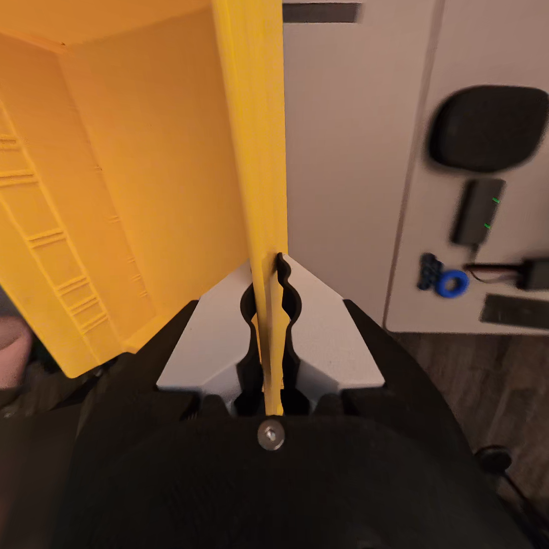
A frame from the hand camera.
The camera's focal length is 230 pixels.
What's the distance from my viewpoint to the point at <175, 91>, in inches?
6.7

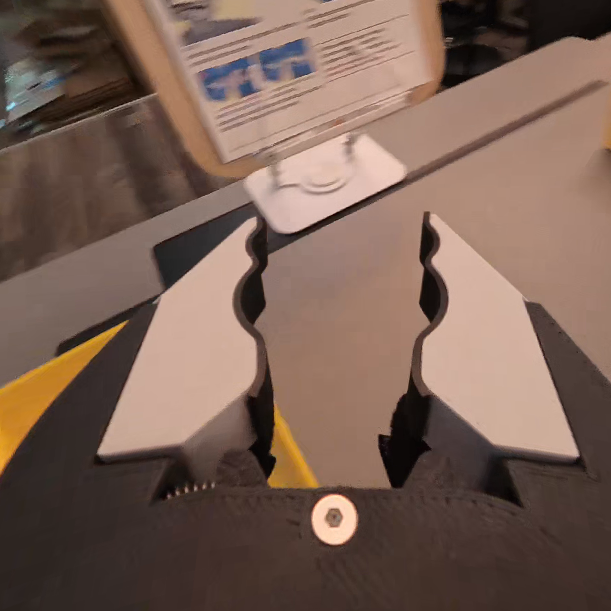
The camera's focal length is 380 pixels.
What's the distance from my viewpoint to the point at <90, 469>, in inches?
2.7

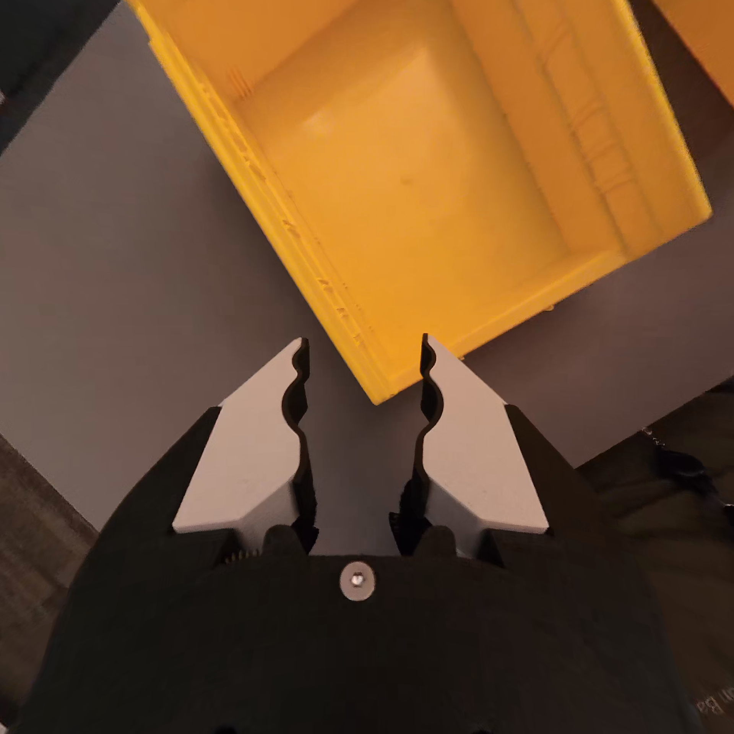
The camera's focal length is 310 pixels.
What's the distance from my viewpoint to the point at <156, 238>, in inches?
11.5

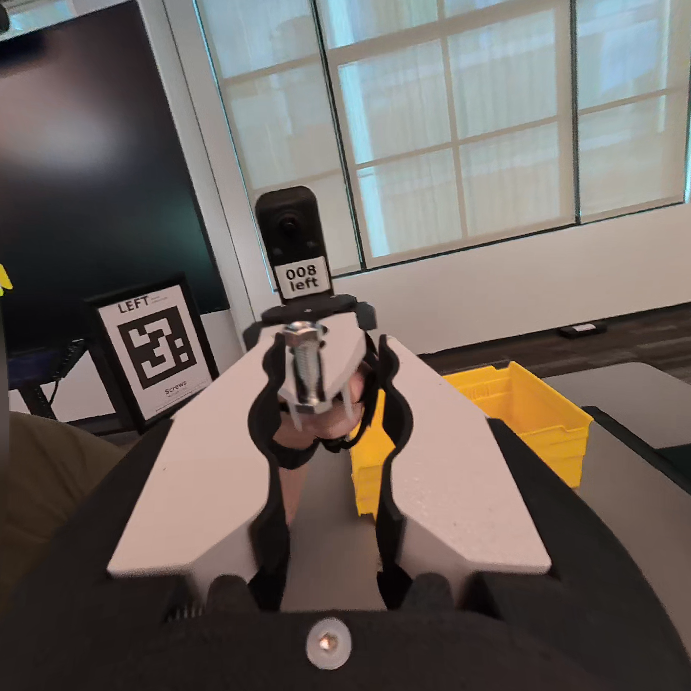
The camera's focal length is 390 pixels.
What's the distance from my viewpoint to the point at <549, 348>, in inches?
110.2

